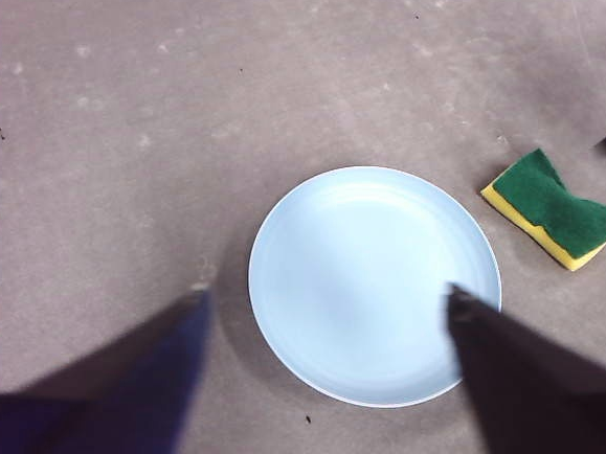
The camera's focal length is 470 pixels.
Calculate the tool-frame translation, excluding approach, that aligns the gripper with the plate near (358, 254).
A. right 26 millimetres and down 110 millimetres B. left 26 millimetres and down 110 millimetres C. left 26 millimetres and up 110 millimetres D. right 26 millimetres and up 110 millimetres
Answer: A. right 26 millimetres and down 110 millimetres
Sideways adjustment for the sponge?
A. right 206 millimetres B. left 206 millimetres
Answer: A. right 206 millimetres
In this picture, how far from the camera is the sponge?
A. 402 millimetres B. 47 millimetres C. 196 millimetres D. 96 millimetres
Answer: A. 402 millimetres
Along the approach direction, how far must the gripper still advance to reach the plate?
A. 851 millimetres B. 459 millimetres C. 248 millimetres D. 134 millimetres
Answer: C. 248 millimetres
